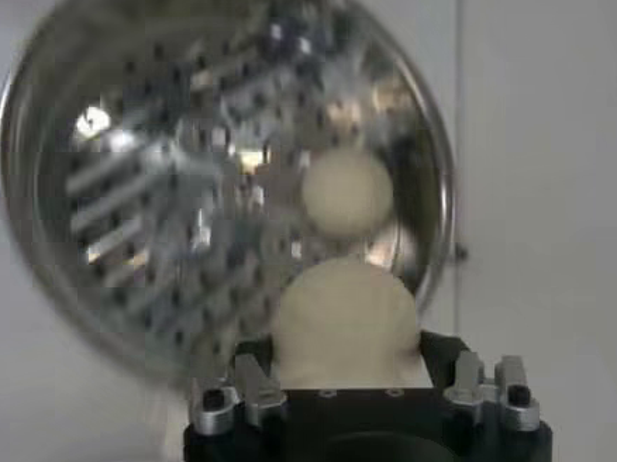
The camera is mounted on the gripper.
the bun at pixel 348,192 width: 0.070 m
